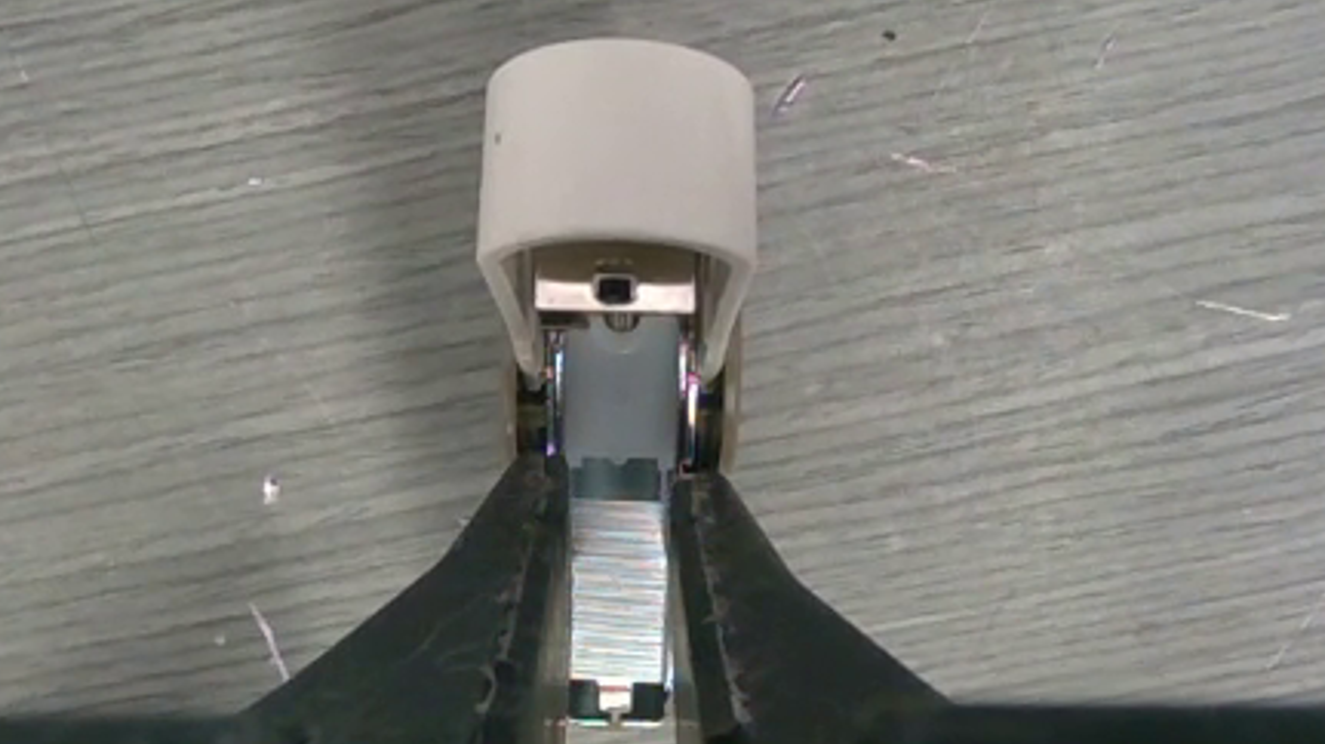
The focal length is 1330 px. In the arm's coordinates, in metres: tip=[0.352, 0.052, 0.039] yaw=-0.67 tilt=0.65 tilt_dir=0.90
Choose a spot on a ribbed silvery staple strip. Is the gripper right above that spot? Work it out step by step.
Ribbed silvery staple strip: at (616, 585)
Where the gripper would land: (621, 500)
Gap right in the picture ≈ 0.000 m
Gap up in the picture ≈ -0.009 m
Picture right, in the arm's axes = (cos(yaw), sin(yaw)) = (cos(-0.67), sin(-0.67)) = (0.784, -0.621)
Picture up, in the arm's axes = (-sin(yaw), cos(yaw)) = (0.621, 0.784)
Move = gap right × picture right + gap up × picture up = 0.000 × (0.784, -0.621) + (-0.009) × (0.621, 0.784) = (-0.006, -0.007) m
New position = tip + move = (0.352, 0.052) + (-0.006, -0.007) = (0.346, 0.045) m
Length of the move = √((-0.006)² + (-0.007)²) = 0.009 m
Lined up (within 0.02 m)? 0.009 < 0.02, so yes
